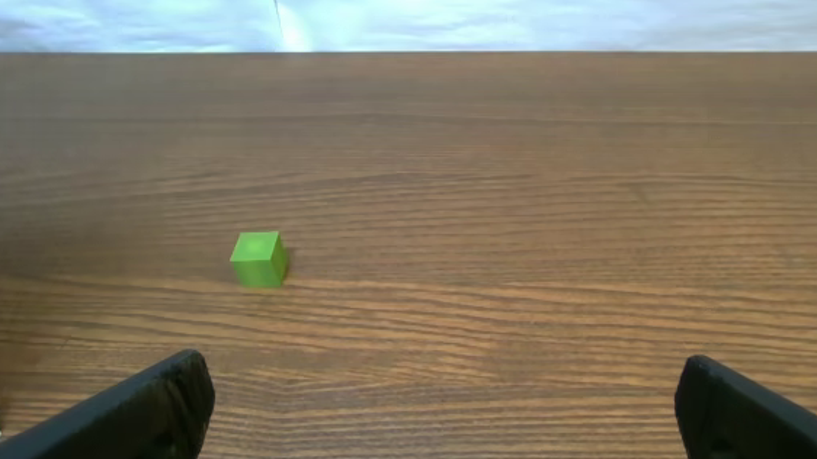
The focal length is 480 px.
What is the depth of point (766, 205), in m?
0.373
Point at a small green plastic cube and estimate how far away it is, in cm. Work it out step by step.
Position in the image: (258, 259)
Edge pixels: (259, 233), (259, 286)
Apparent span = 286 − 233 = 53 px
Physical span ≈ 3.6 cm
Distance from the camera = focal length × physical span ÷ apparent span = 480 × 3.6 ÷ 53 = 32.6 cm
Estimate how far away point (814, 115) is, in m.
0.472
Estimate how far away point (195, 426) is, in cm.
9.4
